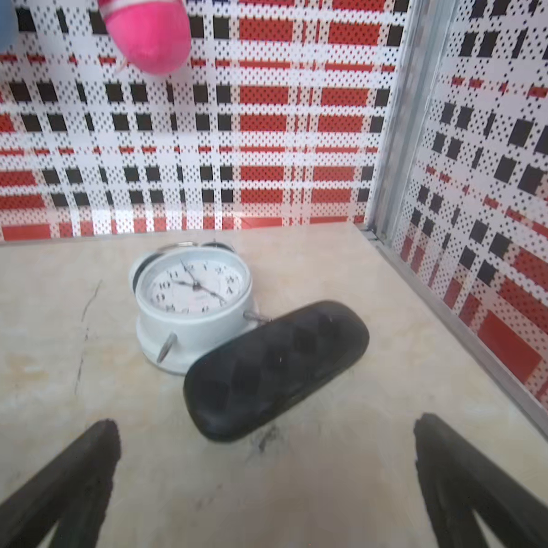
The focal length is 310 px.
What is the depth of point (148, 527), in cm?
17.8
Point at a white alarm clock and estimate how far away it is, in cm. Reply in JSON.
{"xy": [196, 304], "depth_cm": 26.3}
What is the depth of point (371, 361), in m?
0.282
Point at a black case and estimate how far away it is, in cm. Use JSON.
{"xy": [272, 370], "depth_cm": 23.1}
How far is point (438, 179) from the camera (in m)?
0.424
